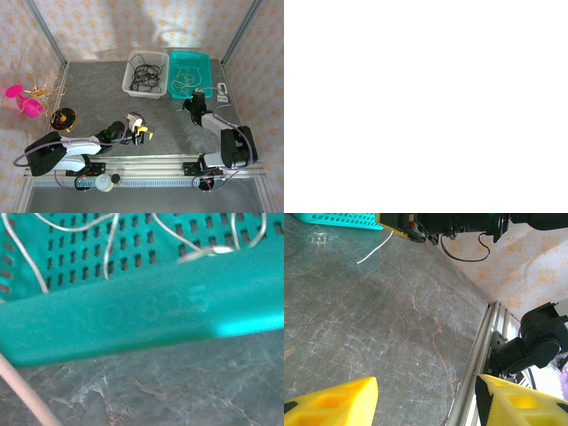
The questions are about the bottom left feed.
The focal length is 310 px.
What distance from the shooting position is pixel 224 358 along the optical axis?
15.6 cm

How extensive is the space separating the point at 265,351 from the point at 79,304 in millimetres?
115

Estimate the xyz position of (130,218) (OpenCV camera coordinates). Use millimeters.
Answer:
(-8, -66, 203)

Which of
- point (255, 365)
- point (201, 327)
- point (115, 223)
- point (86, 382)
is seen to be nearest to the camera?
point (201, 327)

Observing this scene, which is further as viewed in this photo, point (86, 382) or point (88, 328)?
point (86, 382)

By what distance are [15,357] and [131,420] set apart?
0.105m

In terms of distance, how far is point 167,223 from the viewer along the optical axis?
19.3 centimetres

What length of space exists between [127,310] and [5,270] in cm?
16.4

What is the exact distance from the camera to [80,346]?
6.3 centimetres

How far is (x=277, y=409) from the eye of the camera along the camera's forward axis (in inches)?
5.53

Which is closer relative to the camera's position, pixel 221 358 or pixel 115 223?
pixel 221 358

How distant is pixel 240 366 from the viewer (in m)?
0.152

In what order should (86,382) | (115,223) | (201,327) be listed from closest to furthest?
(201,327), (86,382), (115,223)

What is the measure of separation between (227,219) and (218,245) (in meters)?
0.020

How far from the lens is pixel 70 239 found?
212 millimetres

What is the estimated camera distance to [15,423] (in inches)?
7.03

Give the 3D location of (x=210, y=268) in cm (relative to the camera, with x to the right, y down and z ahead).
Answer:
(1.3, -1.0, 6.0)

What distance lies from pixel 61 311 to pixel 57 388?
12.4 centimetres

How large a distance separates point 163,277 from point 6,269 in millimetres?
163

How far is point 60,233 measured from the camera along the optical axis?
0.217 meters

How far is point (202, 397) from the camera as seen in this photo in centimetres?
15.2

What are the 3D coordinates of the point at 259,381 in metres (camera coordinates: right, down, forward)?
(0.057, 0.030, 0.147)

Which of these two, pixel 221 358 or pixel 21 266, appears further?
pixel 21 266
